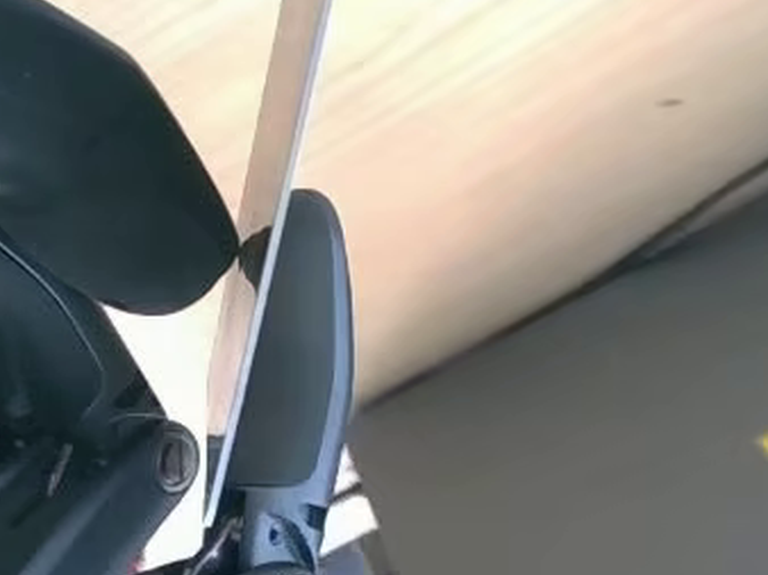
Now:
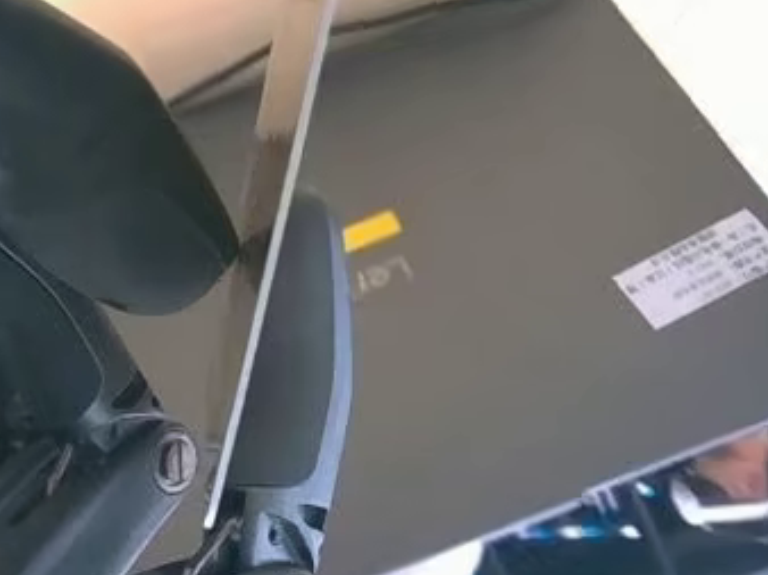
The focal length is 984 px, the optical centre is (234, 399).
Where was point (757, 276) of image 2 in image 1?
out of view
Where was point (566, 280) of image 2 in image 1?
out of view
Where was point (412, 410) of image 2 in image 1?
out of view
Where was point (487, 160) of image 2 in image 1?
out of view
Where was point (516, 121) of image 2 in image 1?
out of view
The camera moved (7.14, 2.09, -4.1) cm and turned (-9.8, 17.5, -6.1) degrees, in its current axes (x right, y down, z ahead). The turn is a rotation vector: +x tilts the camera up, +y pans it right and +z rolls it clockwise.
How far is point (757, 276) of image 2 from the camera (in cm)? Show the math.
Match in image 1: out of view, so can't triangulate
Estimated depth ≈ 37.9 cm
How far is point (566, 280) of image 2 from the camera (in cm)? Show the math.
Match in image 1: out of view, so can't triangulate
Estimated depth ≈ 39.3 cm
